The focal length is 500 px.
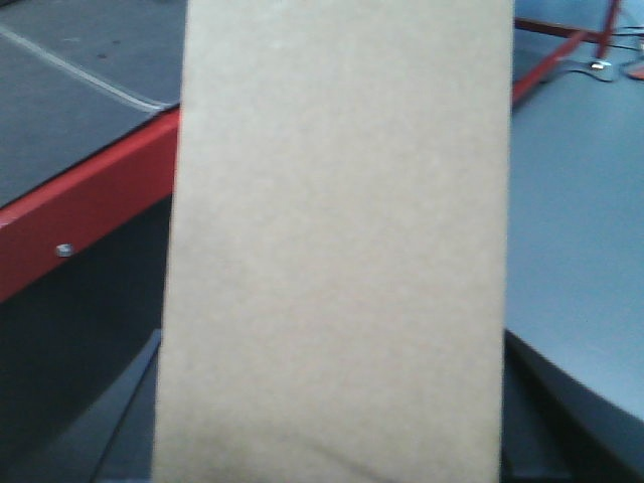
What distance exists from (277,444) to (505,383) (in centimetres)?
4.5

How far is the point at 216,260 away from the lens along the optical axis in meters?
0.084

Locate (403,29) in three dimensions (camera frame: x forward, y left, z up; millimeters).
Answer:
(88, -14, 34)

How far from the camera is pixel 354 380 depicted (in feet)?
0.266

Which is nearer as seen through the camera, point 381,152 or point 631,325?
point 381,152

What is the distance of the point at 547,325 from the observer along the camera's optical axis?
127.5cm

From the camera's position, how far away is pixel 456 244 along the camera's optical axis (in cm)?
8.3

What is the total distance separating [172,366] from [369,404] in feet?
0.107

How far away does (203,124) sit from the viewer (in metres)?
0.085

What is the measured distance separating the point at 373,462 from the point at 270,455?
0.016 metres

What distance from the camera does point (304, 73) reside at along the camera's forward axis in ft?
0.282

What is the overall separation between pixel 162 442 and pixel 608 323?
1427 mm

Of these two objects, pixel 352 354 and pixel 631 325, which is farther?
pixel 631 325

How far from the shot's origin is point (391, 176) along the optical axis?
8.4 centimetres

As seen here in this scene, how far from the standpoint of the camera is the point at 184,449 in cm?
7.8

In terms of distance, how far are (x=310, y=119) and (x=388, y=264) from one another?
28 millimetres

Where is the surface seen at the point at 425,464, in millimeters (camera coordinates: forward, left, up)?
(78, -16, -37)

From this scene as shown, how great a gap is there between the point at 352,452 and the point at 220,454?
0.021 metres

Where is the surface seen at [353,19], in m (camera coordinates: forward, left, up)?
(0.088, -0.006, 0.036)

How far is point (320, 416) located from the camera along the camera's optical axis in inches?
3.14
